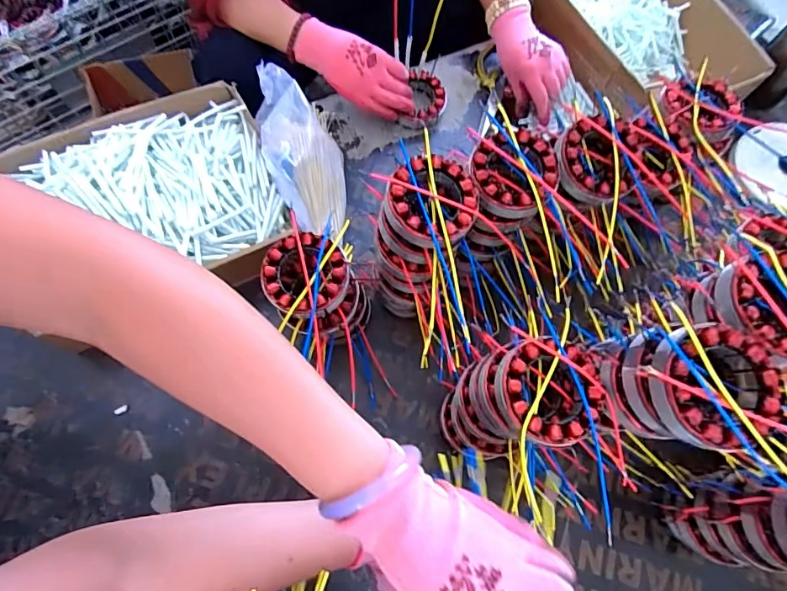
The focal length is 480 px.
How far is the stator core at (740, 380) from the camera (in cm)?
33.8
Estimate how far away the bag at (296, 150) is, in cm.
61.3
